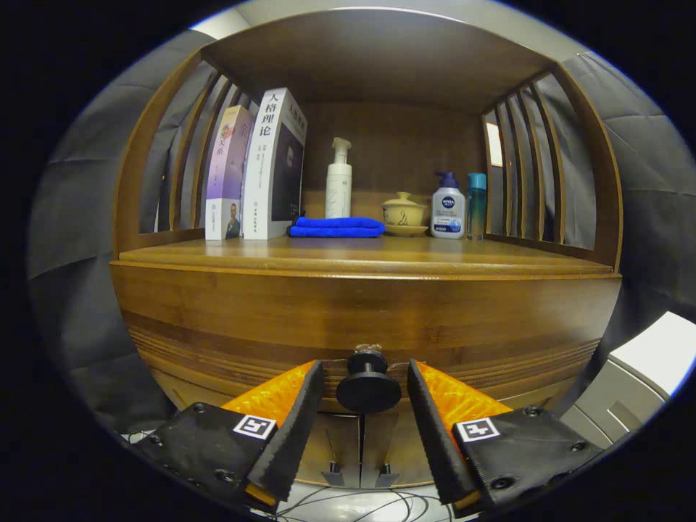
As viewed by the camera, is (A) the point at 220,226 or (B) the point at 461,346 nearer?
(B) the point at 461,346

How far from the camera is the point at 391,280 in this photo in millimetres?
136

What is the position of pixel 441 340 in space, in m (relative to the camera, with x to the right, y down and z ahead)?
(0.060, 0.060, 0.138)

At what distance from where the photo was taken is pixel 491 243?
0.330 meters

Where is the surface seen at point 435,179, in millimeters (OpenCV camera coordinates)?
(186, -208, 468)

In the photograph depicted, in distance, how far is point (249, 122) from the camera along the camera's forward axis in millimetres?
301

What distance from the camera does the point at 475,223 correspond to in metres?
0.375

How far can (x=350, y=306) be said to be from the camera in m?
0.140

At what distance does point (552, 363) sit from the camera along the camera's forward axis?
13.4 cm

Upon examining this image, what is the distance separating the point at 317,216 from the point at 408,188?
20.4 cm

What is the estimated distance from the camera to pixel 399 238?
0.357m

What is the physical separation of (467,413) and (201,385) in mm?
210

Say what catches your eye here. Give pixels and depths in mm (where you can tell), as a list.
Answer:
- drawer knob (368, 384): 111 mm
- countertop (369, 255)

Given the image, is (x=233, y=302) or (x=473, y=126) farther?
(x=473, y=126)

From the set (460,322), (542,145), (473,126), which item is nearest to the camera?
(460,322)

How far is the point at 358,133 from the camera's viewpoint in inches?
18.10

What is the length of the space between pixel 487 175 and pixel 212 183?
53.1 centimetres

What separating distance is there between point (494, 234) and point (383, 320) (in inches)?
16.25
